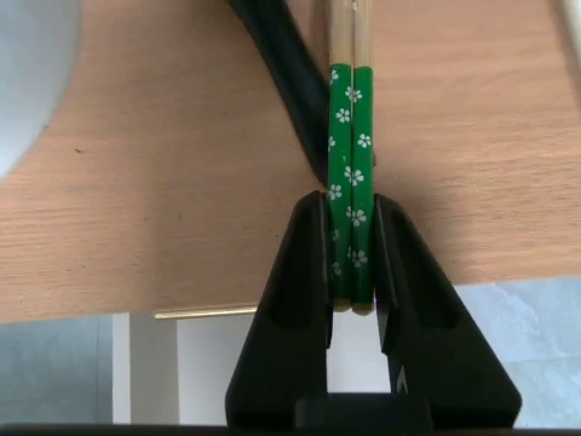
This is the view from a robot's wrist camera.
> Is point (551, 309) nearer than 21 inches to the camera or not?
No.
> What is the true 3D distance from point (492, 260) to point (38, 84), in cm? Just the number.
18.1
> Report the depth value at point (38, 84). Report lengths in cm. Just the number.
14.7
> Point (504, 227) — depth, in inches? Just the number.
6.1
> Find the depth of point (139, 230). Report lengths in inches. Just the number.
6.3
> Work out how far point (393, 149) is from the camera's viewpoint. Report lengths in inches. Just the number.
6.4
